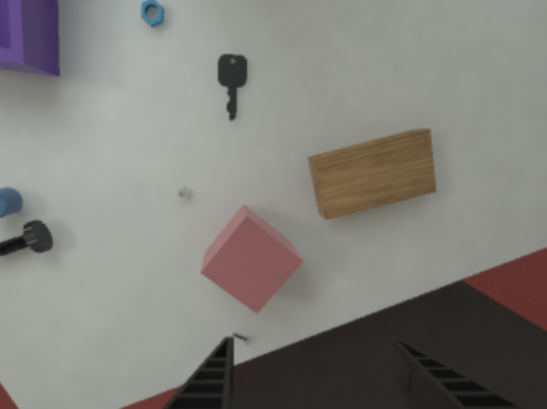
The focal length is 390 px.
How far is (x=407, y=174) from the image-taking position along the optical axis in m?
0.34

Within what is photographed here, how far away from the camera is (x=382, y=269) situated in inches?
15.08

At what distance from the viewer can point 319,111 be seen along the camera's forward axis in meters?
0.35

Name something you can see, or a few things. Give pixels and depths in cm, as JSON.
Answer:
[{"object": "bolt", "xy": [31, 237], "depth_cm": 31.2}, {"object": "key", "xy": [231, 78], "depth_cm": 33.7}, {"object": "nut", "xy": [146, 8], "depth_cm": 32.1}, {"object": "cube", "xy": [250, 259], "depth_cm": 30.5}, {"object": "cylinder", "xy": [0, 202], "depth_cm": 30.5}, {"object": "block", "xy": [373, 173], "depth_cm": 33.6}]

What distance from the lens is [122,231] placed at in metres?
0.35

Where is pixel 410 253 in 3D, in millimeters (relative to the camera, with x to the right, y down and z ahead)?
(133, 51, 383)

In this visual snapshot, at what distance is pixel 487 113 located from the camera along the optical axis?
370mm

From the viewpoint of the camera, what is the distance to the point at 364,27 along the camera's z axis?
1.138 feet

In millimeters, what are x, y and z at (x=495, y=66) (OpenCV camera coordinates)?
(188, -114, 365)

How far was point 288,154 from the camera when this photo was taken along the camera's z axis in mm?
355

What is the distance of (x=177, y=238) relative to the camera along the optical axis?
35.5cm
